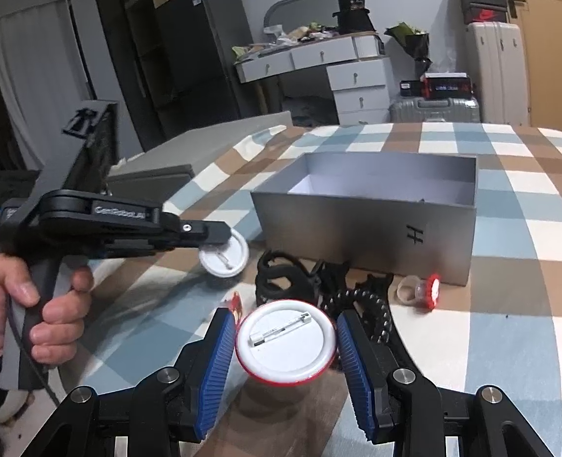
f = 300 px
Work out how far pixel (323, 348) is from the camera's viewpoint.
It's about 115 mm away.

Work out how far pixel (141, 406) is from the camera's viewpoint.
It's about 61 mm away.

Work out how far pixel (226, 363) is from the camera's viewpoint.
It's about 99 mm away.

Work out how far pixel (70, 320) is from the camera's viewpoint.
It's about 164 mm away.

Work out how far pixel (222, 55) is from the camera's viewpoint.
It's about 1821 mm away.

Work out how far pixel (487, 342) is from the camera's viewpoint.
It's about 143 mm away.

